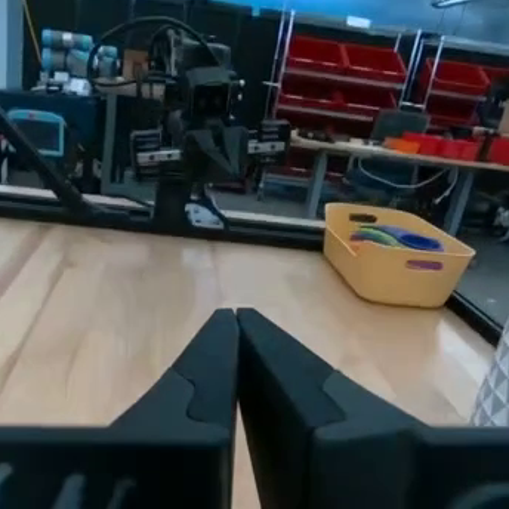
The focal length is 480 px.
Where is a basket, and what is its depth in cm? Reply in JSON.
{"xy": [395, 253], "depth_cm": 56.1}
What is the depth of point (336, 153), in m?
3.393
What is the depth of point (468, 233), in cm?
397.6
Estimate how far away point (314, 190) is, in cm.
358.0
